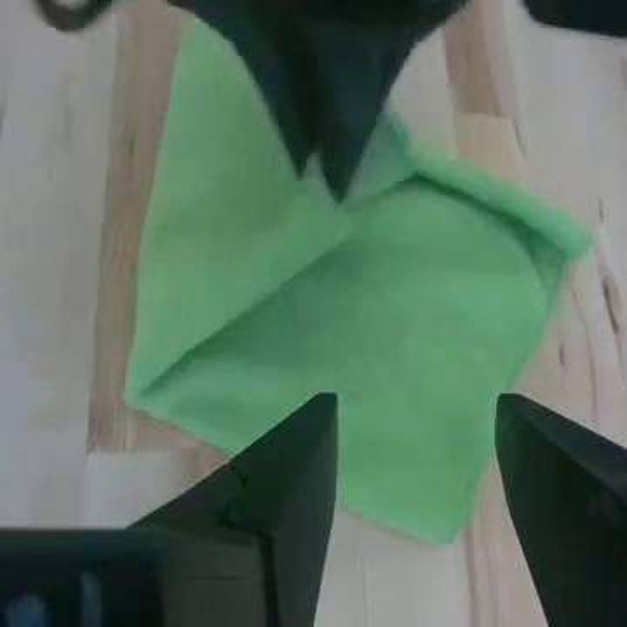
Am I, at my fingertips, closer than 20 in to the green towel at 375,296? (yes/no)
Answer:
Yes.
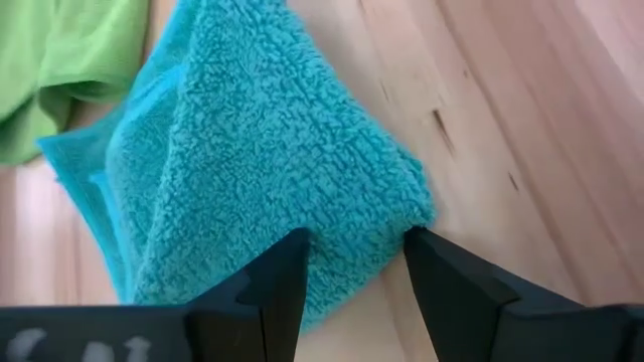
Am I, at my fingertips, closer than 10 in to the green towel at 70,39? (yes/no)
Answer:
Yes.
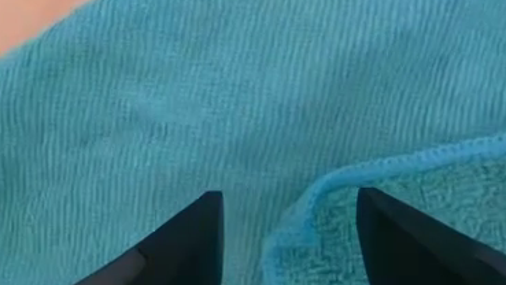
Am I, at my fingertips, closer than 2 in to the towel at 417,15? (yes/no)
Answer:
No.
